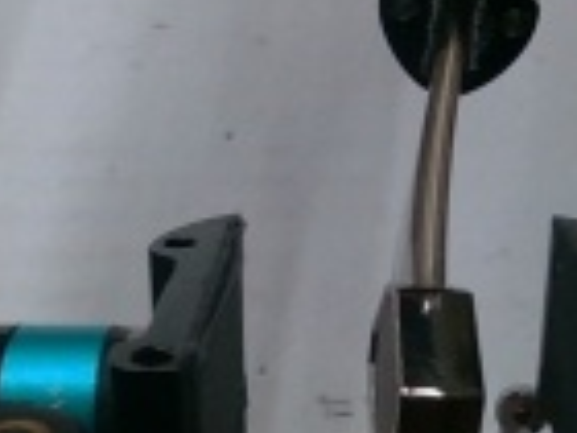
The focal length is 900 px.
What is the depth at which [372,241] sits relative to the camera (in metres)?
0.24

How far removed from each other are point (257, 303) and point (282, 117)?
0.06 m

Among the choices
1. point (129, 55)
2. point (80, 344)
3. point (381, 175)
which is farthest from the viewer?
point (129, 55)

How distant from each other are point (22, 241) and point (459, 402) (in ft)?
0.59

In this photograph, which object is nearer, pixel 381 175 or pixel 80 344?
pixel 80 344

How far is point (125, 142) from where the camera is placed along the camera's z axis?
26.4 cm

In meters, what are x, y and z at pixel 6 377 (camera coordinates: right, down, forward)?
(-0.026, 0.015, 0.082)

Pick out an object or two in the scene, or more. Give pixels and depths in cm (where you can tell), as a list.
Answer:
- square clasp (426, 373): 10.4 cm
- thin curved metal strip (434, 167)

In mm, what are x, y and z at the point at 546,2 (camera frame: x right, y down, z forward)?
(77, -64, 267)

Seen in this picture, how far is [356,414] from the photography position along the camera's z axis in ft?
0.75

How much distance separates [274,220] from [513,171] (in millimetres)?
68

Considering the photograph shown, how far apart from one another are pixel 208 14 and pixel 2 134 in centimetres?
7.2

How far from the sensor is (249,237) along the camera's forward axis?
0.25 metres

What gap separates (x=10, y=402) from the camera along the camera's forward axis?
79 millimetres

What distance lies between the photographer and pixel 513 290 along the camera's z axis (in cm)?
23.6

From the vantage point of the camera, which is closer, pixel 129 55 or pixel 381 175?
pixel 381 175

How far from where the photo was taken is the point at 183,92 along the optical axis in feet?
0.88

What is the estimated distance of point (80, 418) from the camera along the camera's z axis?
0.261 feet
